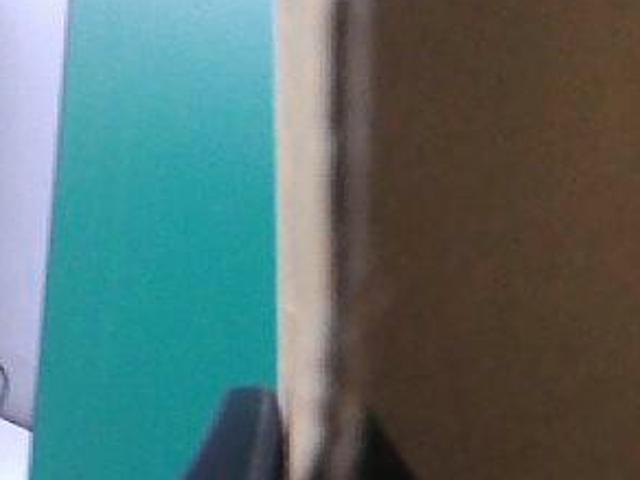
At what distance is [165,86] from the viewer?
498 millimetres

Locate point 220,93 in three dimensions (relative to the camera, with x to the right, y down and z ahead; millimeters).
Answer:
(-44, -65, 473)

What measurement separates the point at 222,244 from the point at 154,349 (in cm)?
7.5

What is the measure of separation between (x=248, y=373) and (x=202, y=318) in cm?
3.6

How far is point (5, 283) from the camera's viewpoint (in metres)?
2.154

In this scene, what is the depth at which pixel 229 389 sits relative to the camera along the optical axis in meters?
0.493

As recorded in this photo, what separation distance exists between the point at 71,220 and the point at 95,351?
0.227 ft

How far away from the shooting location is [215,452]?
0.326ft

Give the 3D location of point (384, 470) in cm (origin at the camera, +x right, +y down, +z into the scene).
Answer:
(0.6, 2.0, 9.7)

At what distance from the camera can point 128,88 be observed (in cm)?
51.7

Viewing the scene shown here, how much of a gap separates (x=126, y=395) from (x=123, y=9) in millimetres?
191

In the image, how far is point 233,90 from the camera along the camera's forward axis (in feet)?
1.534

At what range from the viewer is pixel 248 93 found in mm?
463

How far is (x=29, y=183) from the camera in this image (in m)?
2.071

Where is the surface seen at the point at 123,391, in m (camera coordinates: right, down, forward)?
(-0.098, 0.076, 0.545)

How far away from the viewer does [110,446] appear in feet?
1.830
